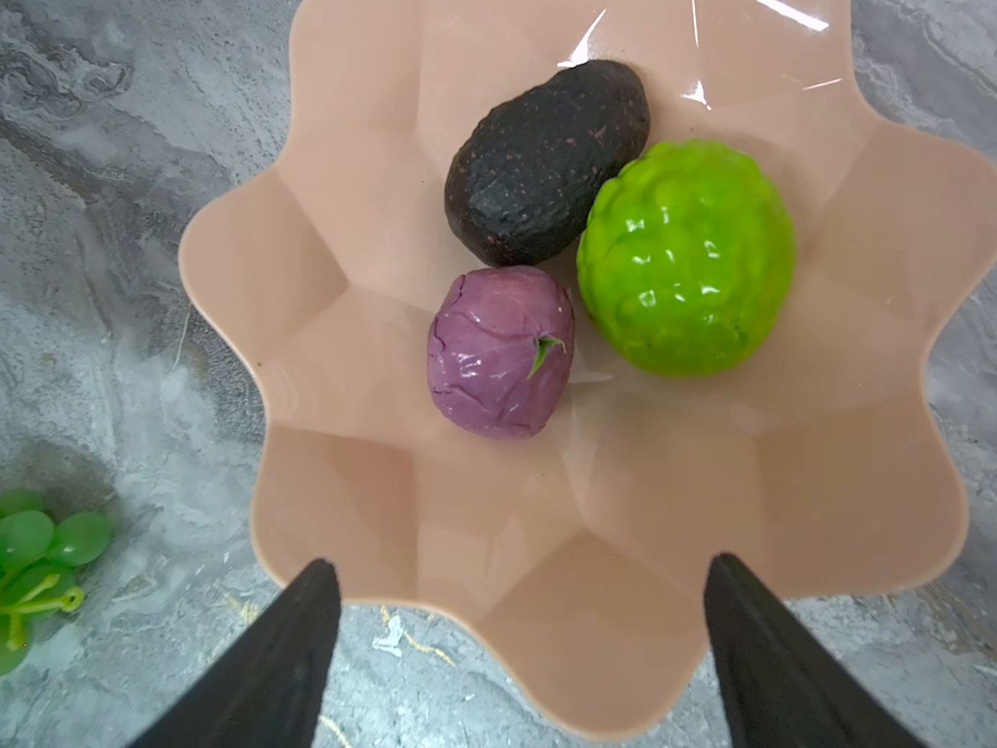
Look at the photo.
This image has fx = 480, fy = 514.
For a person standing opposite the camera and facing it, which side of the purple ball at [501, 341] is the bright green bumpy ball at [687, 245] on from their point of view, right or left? left
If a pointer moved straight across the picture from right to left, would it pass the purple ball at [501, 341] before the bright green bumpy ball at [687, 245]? no
